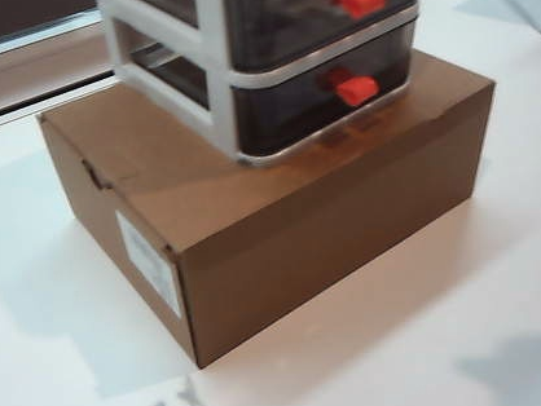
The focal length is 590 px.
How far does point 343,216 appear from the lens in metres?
0.347

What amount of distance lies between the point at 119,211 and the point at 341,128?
0.133m

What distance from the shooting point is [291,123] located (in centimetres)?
31.9

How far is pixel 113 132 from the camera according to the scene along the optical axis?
346 mm

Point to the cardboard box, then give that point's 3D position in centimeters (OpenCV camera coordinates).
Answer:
[258,212], at (-0.6, 0.5, 29.1)

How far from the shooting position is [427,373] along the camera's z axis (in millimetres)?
320

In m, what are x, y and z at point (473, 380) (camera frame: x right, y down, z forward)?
(0.105, 0.093, 0.316)

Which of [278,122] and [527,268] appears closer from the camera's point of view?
[278,122]

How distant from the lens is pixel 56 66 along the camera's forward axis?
0.619m

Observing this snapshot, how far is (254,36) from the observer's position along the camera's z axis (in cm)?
27.6

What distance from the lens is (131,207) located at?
0.967ft

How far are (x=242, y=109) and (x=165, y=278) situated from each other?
9.5 centimetres

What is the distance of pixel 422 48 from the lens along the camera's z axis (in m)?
0.611

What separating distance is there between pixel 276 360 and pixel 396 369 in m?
0.064

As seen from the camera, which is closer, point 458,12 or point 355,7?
point 355,7

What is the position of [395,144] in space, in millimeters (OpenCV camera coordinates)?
(71, -34, 341)

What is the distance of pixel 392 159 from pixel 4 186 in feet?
1.002

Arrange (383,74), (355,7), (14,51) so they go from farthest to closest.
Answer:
1. (14,51)
2. (383,74)
3. (355,7)
